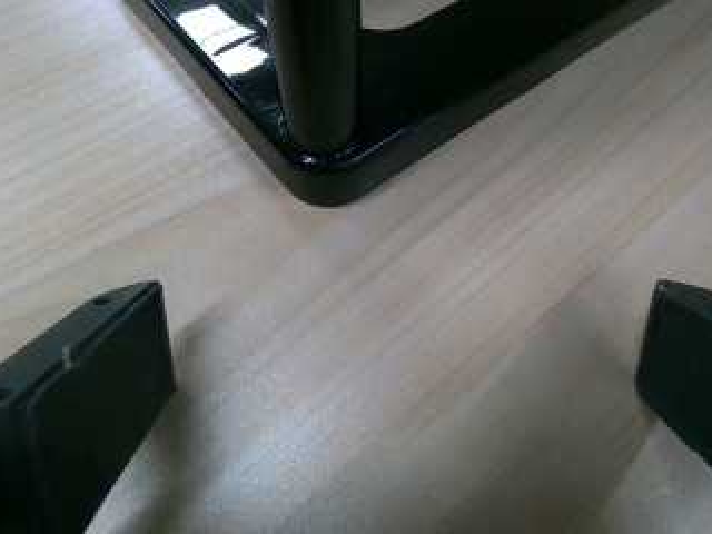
Prompt: If I'm looking through this camera, how far away is the spot at pixel 686,319 (centimetres)?
Response: 7.5

Prompt: Point to the tabletop, then give the depth in centimetres.
Response: 419,334, 10.1 centimetres

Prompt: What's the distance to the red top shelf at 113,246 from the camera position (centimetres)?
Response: Red top shelf not visible.

Prompt: Give the 3D distance separating the spot at pixel 32,239 and the spot at pixel 363,150. In centimetres, please.
Response: 8.0

